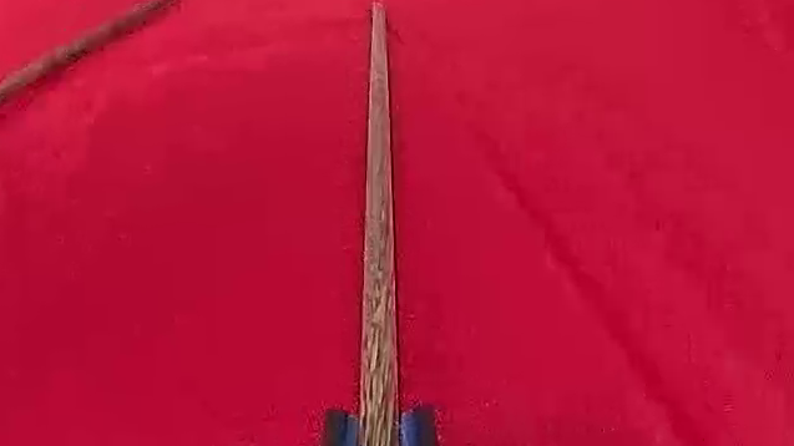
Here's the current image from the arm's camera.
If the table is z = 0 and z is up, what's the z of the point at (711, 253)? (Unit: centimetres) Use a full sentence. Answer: Measured up from the table, the point at (711, 253) is at 0.0 centimetres.
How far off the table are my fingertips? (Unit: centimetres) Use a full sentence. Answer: To bring its tips level with the table, the hand must descend 1.7 centimetres.
